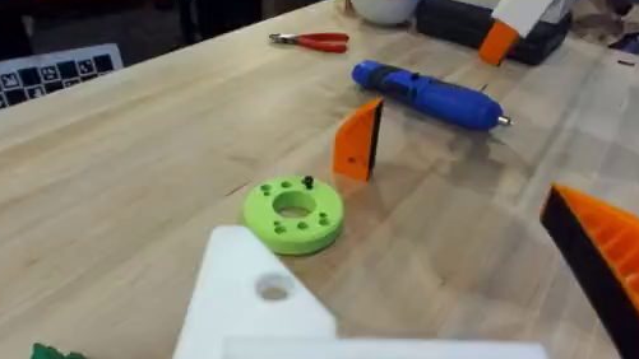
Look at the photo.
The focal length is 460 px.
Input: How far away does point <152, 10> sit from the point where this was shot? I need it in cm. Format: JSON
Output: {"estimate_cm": 366.2}
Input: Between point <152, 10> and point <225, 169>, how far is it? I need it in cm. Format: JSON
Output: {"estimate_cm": 364.7}
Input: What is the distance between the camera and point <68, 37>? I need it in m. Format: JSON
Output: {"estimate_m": 3.114}
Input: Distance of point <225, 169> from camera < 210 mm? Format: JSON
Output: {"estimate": false}
